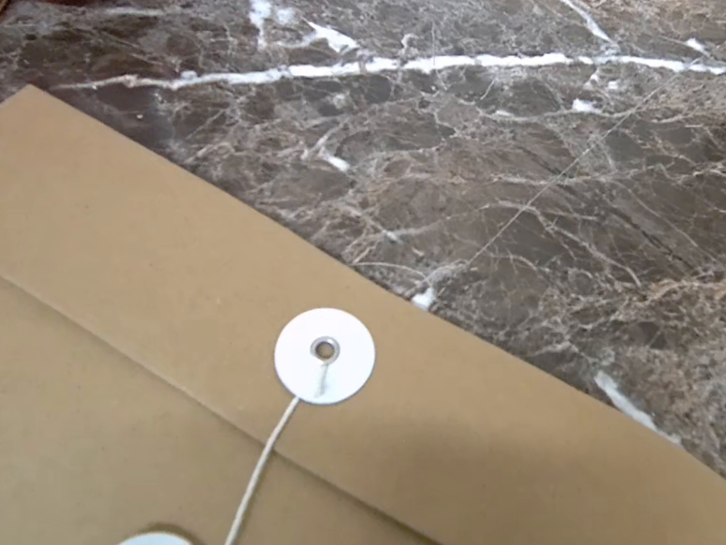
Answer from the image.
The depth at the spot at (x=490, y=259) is 19 cm.
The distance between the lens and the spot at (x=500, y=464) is 16 cm.
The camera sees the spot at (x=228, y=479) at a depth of 16 cm.
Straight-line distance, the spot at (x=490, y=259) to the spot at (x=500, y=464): 6 cm.
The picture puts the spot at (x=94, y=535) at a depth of 15 cm.
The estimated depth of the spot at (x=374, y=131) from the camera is 22 cm.
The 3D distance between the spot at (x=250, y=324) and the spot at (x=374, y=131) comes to 8 cm.
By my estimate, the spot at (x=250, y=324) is 18 cm from the camera.
